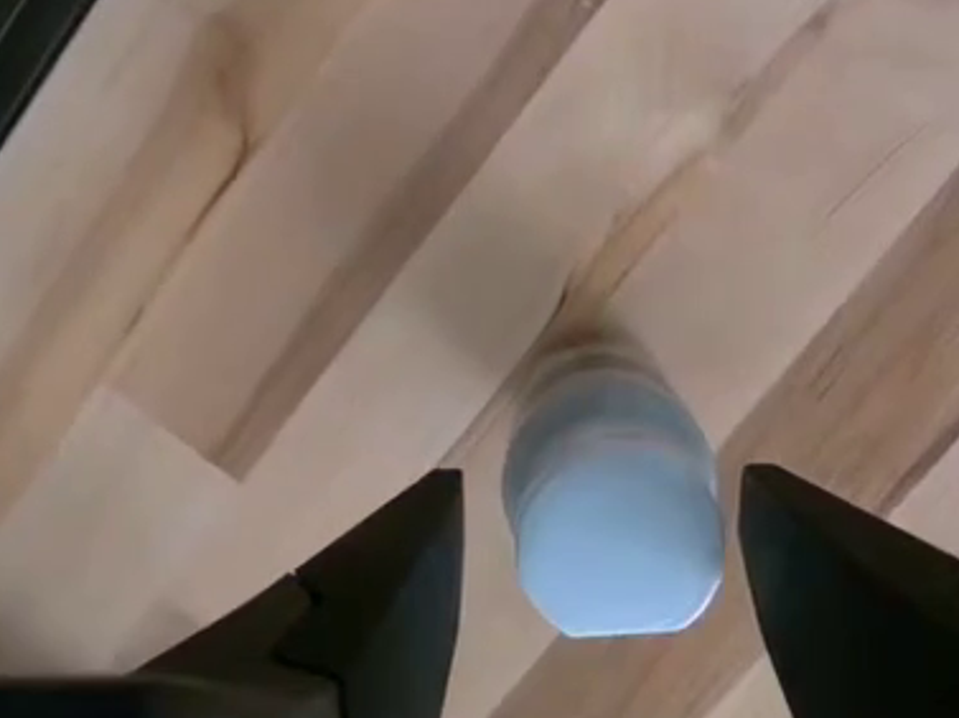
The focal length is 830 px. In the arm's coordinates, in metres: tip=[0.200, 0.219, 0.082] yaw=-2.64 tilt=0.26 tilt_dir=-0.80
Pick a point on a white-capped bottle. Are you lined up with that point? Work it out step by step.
White-capped bottle: pixel (614, 507)
Going straight down, the gripper lands at: (616, 460)
Error right in the picture ≈ 0.000 m
Error up in the picture ≈ -0.007 m
Picture right, in the arm's axes = (cos(yaw), sin(yaw)) = (cos(-2.64), sin(-2.64)) = (-0.877, -0.481)
Picture up, in the arm's axes = (-sin(yaw), cos(yaw)) = (0.481, -0.877)
Move = error right × picture right + error up × picture up = 0.000 × (-0.877, -0.481) + (-0.007) × (0.481, -0.877) = (-0.003, 0.006) m
Goal = tip + move = (0.200, 0.219) + (-0.003, 0.006) = (0.197, 0.225) m
Length of the move = √((-0.003)² + 0.006²) = 0.007 m
Lined up (within 0.02 m)? 0.007 < 0.02, so yes
